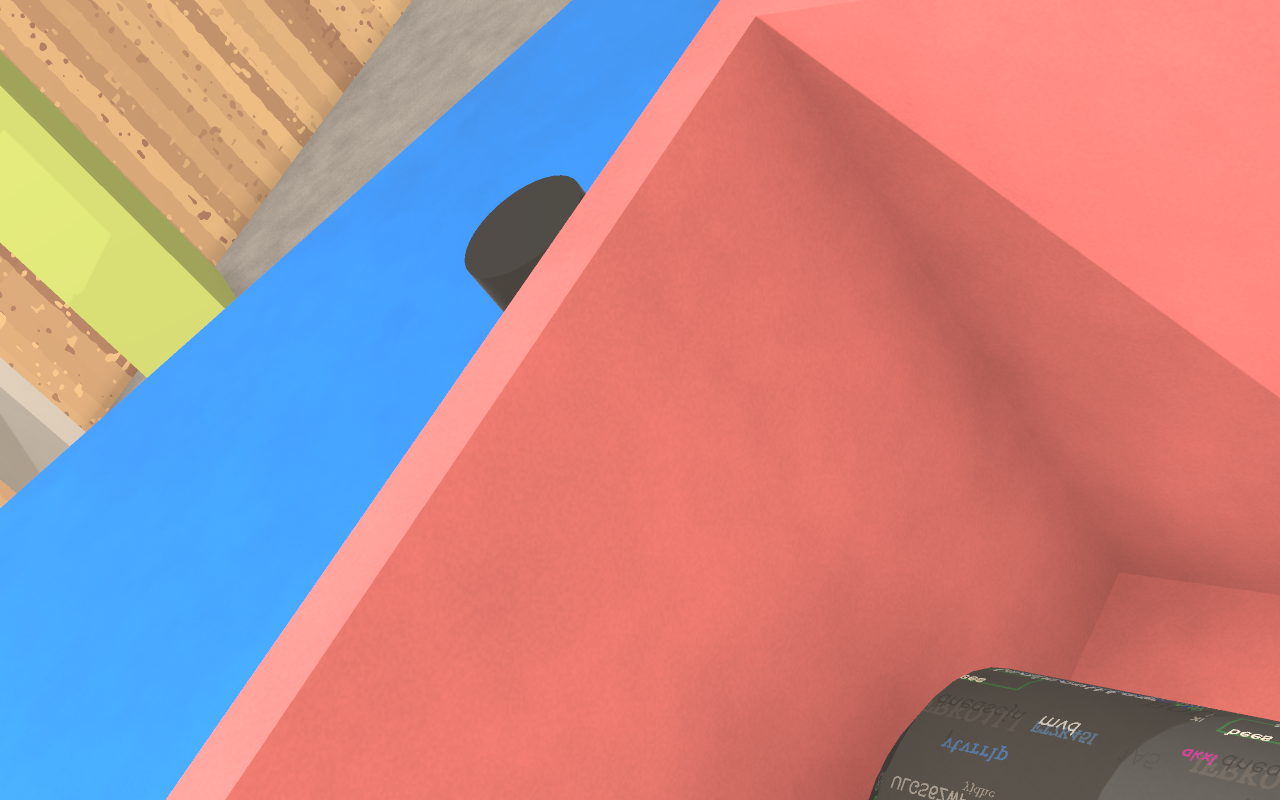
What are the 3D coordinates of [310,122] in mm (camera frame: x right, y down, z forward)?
(-646, -544, 3356)

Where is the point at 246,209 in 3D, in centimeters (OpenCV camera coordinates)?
(-74.7, -36.1, 324.6)

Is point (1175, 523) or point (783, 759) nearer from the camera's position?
point (783, 759)

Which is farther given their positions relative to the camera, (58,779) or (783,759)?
(58,779)

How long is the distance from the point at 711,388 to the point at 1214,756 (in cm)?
10.1

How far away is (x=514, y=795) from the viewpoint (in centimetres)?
26.8

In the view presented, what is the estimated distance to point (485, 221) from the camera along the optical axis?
1.228ft

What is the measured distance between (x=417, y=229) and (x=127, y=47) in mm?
2555

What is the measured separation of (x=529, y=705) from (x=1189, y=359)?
13.7 cm

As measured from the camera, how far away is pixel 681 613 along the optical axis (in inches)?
11.50

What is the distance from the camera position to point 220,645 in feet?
1.93

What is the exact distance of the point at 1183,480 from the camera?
13.64 inches

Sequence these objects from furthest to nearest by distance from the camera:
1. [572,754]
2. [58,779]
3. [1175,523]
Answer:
[58,779] > [1175,523] > [572,754]

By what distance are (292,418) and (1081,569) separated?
372 mm

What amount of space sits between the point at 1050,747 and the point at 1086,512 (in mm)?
100

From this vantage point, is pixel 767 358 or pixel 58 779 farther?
pixel 58 779

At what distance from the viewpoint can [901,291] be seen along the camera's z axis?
0.33 meters

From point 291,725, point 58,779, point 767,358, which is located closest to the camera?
point 291,725

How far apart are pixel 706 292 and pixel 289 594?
1.087 ft

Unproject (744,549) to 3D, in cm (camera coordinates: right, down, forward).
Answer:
(1.8, 2.6, 30.2)

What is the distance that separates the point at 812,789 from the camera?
12.55 inches

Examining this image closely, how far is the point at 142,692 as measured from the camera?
595 millimetres

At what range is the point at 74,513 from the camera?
71.9 cm
